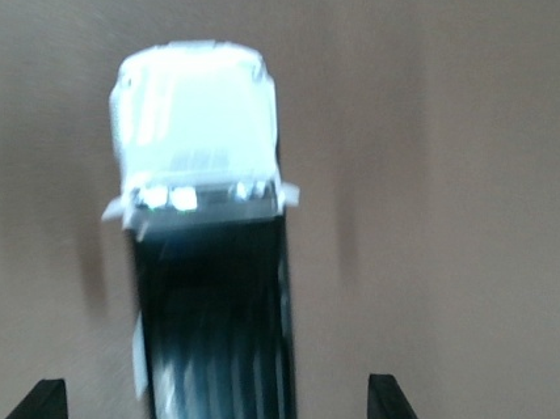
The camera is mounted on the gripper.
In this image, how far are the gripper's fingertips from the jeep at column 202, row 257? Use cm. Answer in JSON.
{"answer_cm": 5.1}
